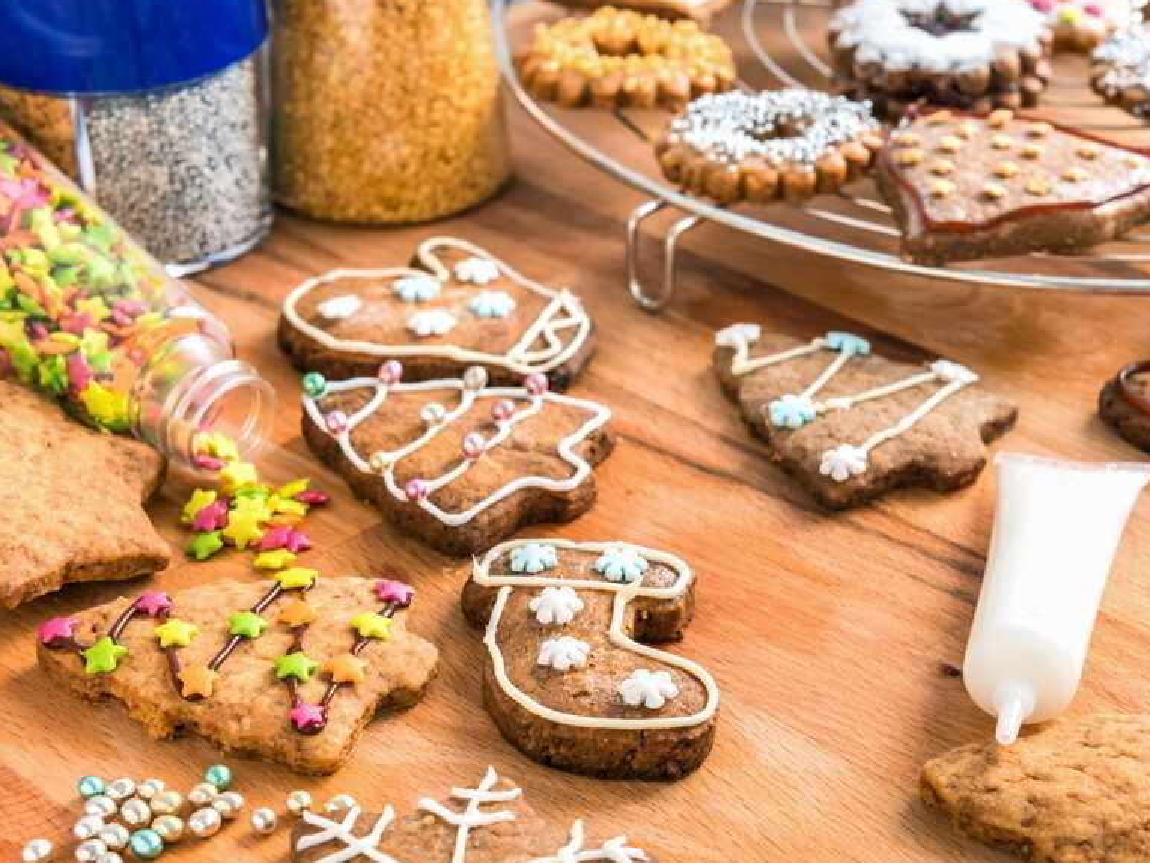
- the wreath shaped cookie near <768, 145> span: 0.051 m
- distance from camera to the wreath shaped cookie near <768, 145>: 0.585 m
- the cookie with dark chocolate icing near <1013, 186> depth from viewpoint: 0.573 m
